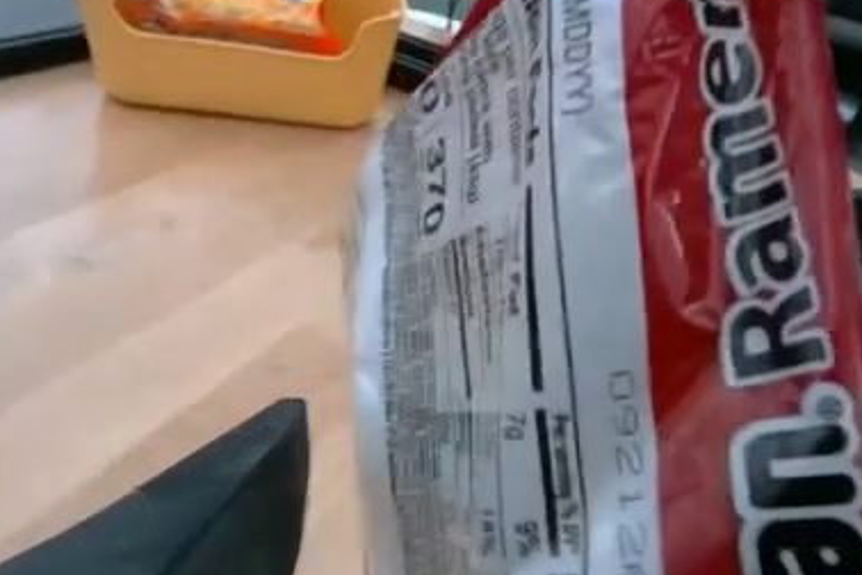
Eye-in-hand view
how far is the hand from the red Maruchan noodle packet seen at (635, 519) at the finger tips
approx. 44 millimetres

